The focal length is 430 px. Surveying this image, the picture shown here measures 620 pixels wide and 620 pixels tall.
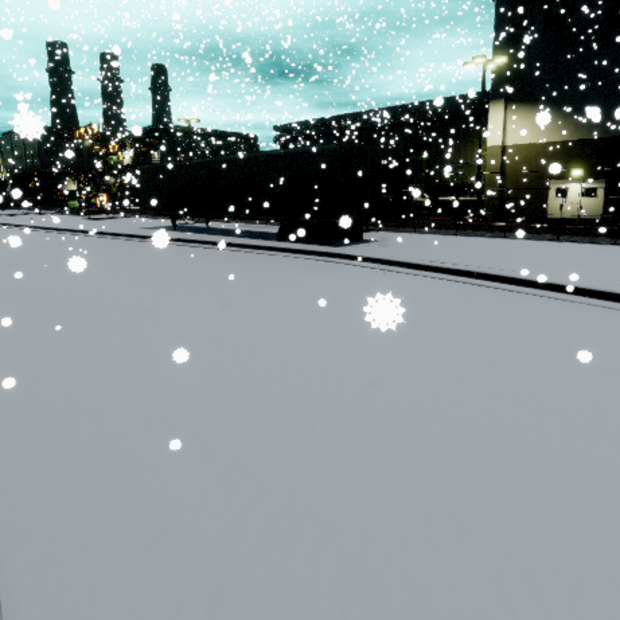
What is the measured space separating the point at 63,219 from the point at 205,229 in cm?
1903

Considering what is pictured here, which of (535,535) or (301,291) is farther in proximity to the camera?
(301,291)

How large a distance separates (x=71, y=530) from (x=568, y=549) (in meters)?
3.26

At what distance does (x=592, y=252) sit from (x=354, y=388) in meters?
12.1

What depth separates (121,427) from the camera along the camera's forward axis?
4.33 metres

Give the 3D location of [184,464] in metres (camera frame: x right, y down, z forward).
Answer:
(-1.07, 1.29, 3.76)

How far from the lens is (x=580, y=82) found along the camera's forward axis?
26070 millimetres

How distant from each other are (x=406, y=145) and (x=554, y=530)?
1439 inches

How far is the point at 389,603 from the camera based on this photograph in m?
2.59

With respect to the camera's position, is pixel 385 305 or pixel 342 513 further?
pixel 342 513

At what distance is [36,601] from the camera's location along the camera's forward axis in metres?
2.55

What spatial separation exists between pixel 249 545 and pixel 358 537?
72cm

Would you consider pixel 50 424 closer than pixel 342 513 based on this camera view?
No

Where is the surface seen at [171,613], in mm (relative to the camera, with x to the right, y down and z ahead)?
(-766, 1641, 2508)

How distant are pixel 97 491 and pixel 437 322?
5.83m

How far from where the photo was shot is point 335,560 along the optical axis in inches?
113

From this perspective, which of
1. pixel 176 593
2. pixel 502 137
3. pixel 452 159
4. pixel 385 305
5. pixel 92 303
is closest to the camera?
pixel 385 305

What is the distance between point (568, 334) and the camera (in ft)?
22.9

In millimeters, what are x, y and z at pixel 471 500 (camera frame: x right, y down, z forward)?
(1169, 1371, 3370)

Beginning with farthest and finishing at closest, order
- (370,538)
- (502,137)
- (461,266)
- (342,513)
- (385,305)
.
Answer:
(502,137)
(461,266)
(342,513)
(370,538)
(385,305)

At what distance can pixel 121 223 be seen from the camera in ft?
96.3

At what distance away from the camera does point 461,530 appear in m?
3.11

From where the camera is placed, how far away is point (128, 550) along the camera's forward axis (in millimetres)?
2913
